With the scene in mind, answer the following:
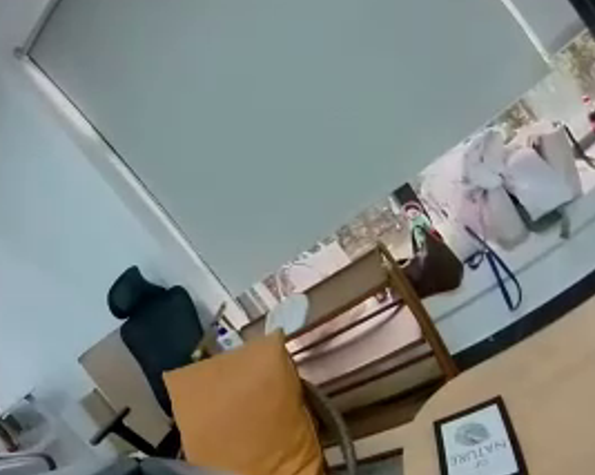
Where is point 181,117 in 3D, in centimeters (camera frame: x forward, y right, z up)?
(169.9, -55.8, 64.8)

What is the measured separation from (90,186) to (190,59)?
0.851m

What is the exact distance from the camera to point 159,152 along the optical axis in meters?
1.752

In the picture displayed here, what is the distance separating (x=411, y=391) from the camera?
1.601 meters

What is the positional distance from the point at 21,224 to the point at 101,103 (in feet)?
3.108

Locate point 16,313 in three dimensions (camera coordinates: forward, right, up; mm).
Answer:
(1855, -2034, -515)

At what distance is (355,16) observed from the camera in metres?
1.541

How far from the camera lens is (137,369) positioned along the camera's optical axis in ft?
5.847

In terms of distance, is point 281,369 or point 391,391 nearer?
point 281,369

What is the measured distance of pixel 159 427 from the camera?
70.28 inches

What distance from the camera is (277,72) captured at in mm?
1621

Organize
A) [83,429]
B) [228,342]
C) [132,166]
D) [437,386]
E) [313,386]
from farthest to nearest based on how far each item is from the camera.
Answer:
[83,429] → [132,166] → [437,386] → [228,342] → [313,386]

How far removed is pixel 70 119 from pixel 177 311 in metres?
1.318

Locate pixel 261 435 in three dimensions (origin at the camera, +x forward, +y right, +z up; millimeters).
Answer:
(822, -61, -521)

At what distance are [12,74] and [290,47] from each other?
5.198 ft

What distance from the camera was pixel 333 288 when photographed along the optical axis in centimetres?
133.2

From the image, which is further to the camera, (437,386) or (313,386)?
(437,386)

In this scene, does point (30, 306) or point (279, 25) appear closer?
point (279, 25)

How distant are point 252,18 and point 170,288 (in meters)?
1.355

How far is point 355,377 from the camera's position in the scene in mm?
1615

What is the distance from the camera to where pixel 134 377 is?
1798mm

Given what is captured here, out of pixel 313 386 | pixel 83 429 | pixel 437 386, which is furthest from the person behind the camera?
pixel 83 429

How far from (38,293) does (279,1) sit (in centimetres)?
224.1
